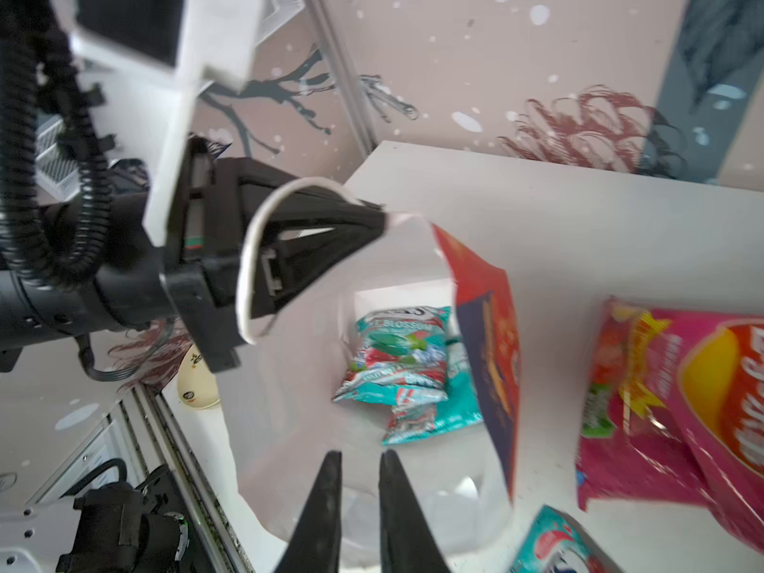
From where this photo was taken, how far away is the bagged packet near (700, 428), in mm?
approximately 231 mm
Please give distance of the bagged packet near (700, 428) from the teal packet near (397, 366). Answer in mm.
approximately 243 mm
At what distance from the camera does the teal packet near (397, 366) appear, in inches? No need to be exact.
approximately 14 in
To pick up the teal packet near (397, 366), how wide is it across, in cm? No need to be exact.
approximately 11 cm
